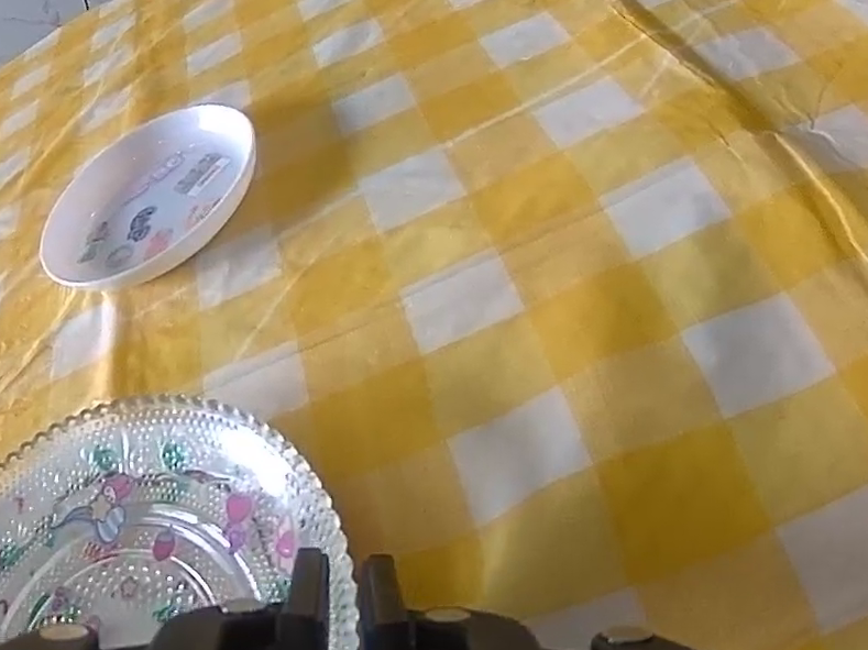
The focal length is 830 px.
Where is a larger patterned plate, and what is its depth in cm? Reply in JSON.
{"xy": [142, 513], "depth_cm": 19.4}
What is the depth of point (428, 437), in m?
0.201
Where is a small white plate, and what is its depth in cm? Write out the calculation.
Position in the image: (167, 185)
Opposite edges: (45, 271), (253, 133)
Span in pixels = sqrt((253 - 45)^2 + (271 - 133)^2) = 250 px
True span: about 9.4 cm
Depth = focal length * true span / span in pixels = 830 * 9.4 / 250 = 31.2 cm
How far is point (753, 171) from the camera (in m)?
0.204
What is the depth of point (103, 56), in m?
0.438
